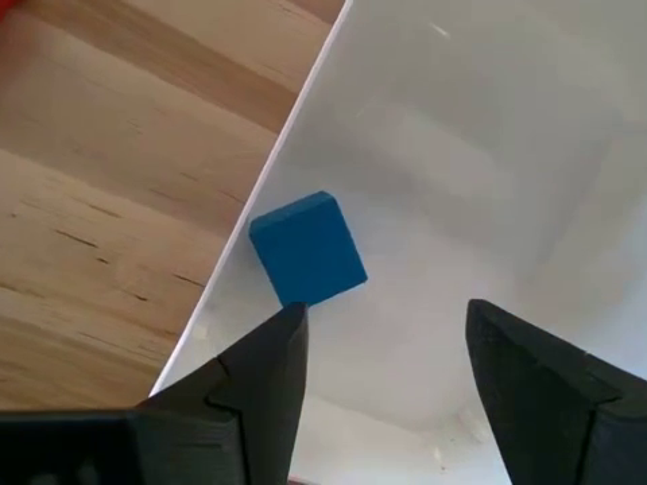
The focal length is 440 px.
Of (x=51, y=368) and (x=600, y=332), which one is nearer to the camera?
(x=51, y=368)

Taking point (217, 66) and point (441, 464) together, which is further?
point (441, 464)

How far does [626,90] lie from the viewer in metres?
0.18

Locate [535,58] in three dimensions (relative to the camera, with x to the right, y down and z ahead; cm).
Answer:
(8.7, -7.6, 17.3)

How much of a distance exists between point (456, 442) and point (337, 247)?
0.13 meters

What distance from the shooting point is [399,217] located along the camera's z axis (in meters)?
0.18

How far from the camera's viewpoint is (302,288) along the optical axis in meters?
0.15

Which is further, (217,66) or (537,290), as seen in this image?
(537,290)

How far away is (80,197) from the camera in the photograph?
0.533ft

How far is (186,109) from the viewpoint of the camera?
0.16 meters

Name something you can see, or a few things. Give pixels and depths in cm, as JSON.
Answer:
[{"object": "bin", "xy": [518, 175], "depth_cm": 18.2}, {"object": "blue cube", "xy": [310, 249], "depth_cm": 14.6}]

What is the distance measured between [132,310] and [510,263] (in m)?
0.16

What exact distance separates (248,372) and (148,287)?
116mm

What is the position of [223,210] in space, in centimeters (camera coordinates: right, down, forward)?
(-3.8, -1.2, 17.1)

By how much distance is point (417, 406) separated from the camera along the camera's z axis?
0.20m

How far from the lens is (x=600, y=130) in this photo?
0.601ft

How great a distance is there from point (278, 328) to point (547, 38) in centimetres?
16.5

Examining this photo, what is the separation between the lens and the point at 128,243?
16.8 cm
